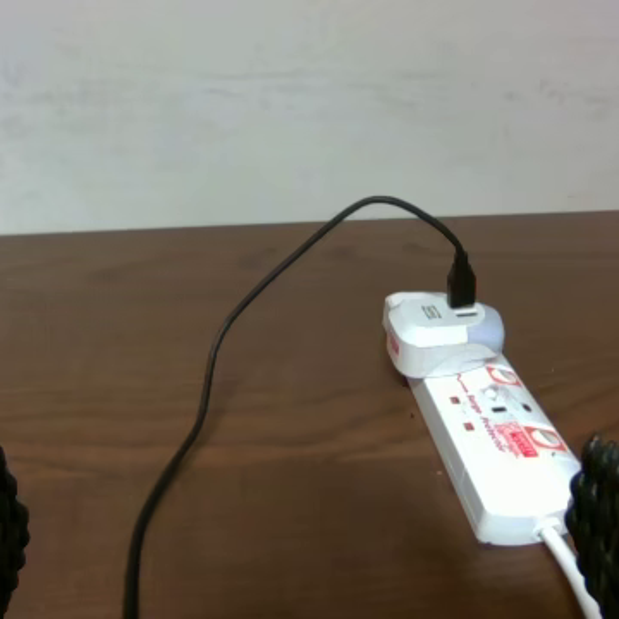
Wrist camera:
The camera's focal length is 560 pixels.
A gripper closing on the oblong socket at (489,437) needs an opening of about 2.6 inches.
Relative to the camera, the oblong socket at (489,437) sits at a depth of 11.8 inches.
